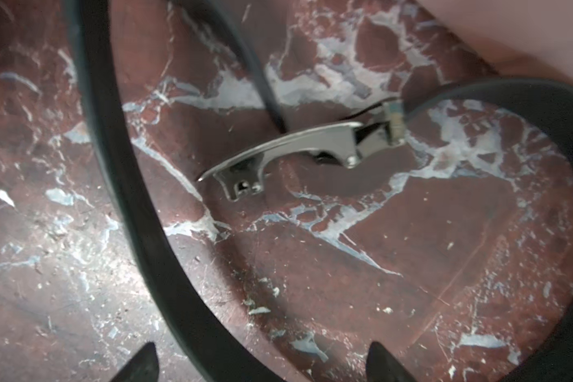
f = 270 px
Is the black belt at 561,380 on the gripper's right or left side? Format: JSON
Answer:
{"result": "right"}
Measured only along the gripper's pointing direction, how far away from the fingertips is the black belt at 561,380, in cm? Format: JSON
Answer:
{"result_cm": 4.2}
